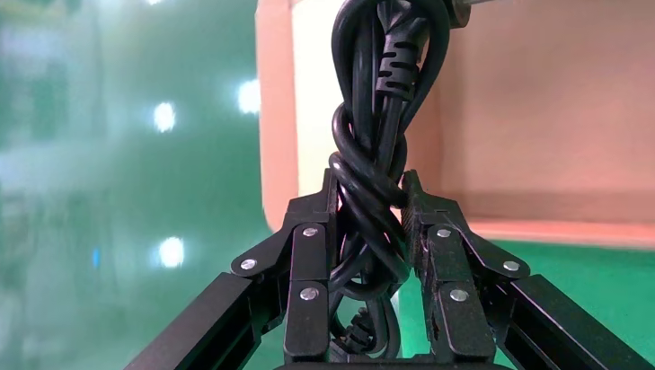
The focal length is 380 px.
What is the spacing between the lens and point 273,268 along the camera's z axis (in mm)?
109

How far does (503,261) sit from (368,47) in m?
0.083

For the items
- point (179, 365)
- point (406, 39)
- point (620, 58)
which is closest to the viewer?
point (179, 365)

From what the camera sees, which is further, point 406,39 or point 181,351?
point 406,39

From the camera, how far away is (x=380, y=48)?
134 millimetres

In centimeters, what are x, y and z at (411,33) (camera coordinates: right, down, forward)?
(2.9, -5.2, 13.0)

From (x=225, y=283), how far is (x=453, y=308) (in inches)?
2.24

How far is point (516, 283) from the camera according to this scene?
0.331 ft

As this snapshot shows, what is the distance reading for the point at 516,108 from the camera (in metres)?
0.294

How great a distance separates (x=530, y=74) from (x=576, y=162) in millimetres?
74

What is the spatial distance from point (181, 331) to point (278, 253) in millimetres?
34

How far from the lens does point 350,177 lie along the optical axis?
140mm

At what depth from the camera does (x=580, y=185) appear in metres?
0.276

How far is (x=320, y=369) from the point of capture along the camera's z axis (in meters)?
0.072

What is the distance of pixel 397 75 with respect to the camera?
5.18 inches

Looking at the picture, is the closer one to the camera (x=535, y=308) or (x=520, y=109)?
(x=535, y=308)

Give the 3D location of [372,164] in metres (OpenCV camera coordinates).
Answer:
(0.017, -0.007, 0.138)

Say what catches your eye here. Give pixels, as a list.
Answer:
- power cord (376, 122)
